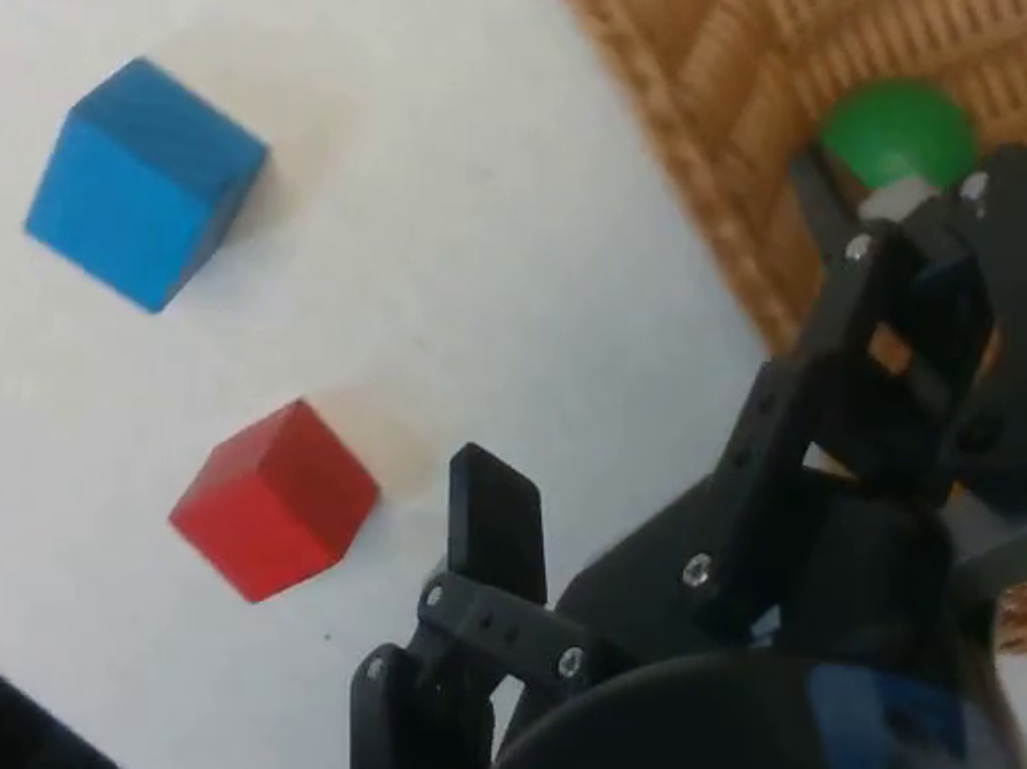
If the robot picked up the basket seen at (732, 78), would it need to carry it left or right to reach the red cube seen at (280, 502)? left
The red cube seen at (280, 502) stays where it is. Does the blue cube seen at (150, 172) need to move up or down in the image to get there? down
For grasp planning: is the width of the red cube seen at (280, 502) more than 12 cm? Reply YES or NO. NO
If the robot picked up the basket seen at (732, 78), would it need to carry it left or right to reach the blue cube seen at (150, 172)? left
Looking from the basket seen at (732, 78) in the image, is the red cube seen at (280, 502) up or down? down
